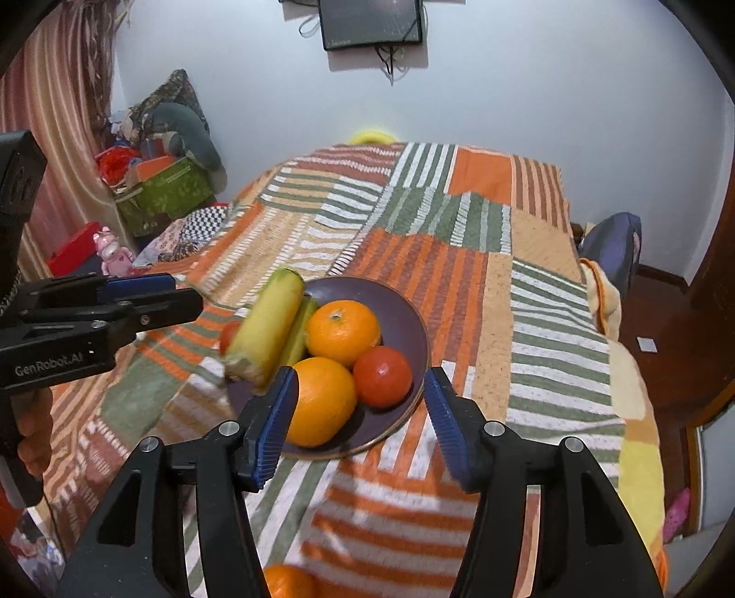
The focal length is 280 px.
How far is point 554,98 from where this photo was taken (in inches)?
28.29

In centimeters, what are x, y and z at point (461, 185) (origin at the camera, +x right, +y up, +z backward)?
(17.6, 20.5, -43.5)

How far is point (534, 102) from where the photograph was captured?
773 millimetres

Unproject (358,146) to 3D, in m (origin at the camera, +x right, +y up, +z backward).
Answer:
(-0.002, 0.333, -0.531)

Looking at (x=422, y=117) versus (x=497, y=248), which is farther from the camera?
(x=422, y=117)

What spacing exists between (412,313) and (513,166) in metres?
0.426

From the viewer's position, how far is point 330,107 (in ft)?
3.421

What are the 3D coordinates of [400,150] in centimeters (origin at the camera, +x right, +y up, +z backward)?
(8.3, 31.0, -50.6)

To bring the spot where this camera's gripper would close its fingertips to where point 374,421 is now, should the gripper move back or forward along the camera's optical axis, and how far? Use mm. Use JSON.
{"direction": "forward", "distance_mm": 78}

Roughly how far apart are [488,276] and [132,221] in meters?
1.723

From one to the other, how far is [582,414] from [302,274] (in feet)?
1.141

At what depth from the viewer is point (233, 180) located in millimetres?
1422

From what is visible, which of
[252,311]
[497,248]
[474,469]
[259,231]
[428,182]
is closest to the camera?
[474,469]

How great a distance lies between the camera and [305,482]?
0.585ft

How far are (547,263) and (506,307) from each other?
0.119 meters

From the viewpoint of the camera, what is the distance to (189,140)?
3.673 ft

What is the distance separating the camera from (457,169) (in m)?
0.463

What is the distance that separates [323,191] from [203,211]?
0.593 metres

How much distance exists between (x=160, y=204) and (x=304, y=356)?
1.402 metres

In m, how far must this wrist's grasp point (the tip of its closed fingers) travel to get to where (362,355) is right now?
0.084

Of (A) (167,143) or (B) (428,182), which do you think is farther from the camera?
(A) (167,143)

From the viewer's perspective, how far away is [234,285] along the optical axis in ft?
1.203

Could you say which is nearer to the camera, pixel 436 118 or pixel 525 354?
pixel 525 354

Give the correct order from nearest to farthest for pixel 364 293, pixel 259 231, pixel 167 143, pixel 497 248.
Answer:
pixel 364 293 → pixel 497 248 → pixel 259 231 → pixel 167 143

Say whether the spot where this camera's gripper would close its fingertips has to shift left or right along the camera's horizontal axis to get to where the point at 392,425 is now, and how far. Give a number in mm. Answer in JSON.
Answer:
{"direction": "right", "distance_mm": 24}

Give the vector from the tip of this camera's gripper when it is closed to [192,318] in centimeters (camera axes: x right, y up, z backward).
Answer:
(-9.1, 2.9, -0.6)

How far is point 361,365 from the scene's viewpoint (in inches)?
8.07
